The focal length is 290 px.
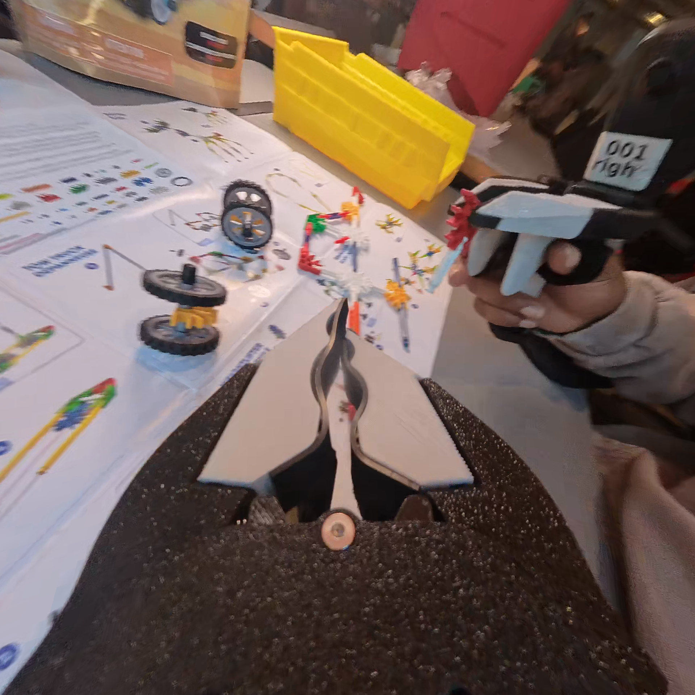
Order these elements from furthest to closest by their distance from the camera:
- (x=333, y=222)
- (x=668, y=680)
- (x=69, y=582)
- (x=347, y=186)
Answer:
(x=347, y=186) > (x=333, y=222) > (x=668, y=680) > (x=69, y=582)

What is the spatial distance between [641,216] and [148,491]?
245 mm

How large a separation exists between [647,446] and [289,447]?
1.314 ft

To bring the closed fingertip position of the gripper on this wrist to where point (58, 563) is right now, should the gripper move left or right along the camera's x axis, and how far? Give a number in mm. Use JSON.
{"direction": "left", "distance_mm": 120}

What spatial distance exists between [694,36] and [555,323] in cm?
16.9

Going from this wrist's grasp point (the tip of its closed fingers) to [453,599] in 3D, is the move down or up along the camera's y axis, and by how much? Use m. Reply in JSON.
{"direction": "down", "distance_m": 0.053}

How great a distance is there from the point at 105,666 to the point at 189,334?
17.1cm

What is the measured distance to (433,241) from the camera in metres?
0.423

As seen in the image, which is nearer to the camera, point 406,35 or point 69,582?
point 69,582

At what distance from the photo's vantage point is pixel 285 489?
0.067 meters

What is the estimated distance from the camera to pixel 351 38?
788 mm

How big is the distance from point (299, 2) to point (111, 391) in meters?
3.692

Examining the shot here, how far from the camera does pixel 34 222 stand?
0.678 feet

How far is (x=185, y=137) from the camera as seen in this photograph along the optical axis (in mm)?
338

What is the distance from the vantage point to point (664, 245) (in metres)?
2.437

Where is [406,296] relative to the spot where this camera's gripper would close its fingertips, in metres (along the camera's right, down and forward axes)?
(0.065, -0.042, 0.169)

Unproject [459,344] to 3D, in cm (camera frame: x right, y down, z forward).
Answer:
(11.8, -0.3, 30.7)

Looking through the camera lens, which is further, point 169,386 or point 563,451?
point 563,451

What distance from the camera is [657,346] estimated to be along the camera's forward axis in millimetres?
251

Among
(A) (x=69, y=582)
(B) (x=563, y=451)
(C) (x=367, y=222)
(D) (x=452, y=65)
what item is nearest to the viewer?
(A) (x=69, y=582)

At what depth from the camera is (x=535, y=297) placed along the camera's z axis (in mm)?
223

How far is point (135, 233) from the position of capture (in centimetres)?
23.4

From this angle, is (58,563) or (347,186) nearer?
(58,563)

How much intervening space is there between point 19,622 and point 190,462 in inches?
4.81

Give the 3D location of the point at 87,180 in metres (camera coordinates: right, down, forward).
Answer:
(-0.220, -0.141, 0.247)

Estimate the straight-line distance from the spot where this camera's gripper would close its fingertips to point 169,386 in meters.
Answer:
0.117

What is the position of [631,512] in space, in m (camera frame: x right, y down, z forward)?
(0.205, 0.119, 0.210)
